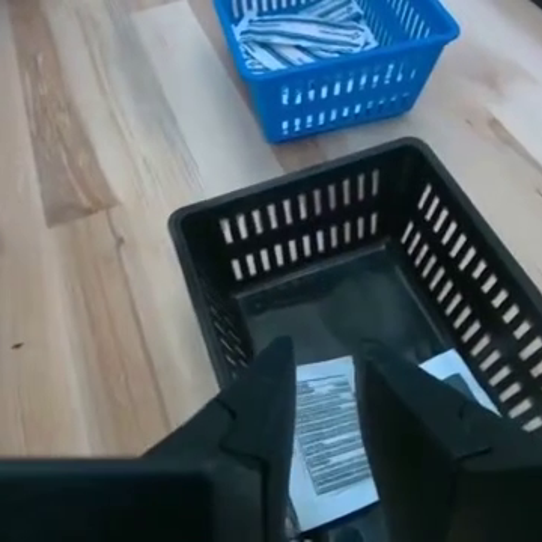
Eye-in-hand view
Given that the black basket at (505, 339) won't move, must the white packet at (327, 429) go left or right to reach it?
Right
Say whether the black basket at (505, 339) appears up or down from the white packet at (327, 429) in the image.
Up
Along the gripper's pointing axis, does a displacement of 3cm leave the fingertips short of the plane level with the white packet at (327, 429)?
Yes
